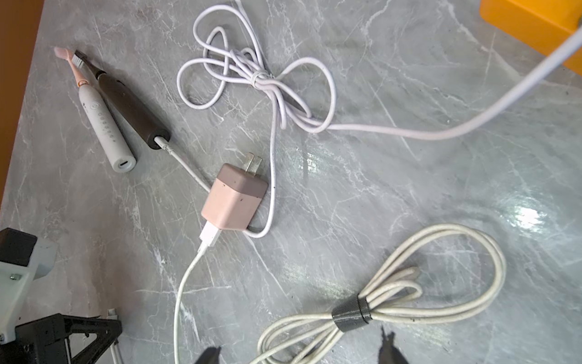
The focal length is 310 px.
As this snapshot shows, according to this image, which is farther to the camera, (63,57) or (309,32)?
(63,57)

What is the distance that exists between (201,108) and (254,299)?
18.5cm

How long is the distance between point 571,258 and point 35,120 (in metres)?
0.662

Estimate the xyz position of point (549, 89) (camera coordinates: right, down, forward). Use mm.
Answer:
(160, -53, 185)

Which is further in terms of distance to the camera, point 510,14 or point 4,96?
point 4,96

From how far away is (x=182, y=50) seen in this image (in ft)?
1.140

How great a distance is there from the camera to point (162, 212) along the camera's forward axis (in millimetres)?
337

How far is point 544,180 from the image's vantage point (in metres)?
0.181

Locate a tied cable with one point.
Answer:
(259, 78)

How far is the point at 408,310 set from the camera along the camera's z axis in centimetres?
19.6

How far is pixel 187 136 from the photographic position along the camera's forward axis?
0.329 metres

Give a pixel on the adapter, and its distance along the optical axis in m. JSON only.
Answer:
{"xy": [236, 201], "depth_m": 0.248}

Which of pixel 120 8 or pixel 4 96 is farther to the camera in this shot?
pixel 4 96

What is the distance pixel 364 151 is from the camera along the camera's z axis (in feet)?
0.777

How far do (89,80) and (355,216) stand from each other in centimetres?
40.3

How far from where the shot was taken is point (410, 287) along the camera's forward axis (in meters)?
0.206

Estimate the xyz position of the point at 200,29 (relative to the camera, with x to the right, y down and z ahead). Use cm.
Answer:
(-9.7, -15.2, 33.7)

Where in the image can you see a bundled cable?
[352, 314]

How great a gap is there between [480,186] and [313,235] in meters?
0.124

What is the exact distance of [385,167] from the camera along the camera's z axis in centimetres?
22.8
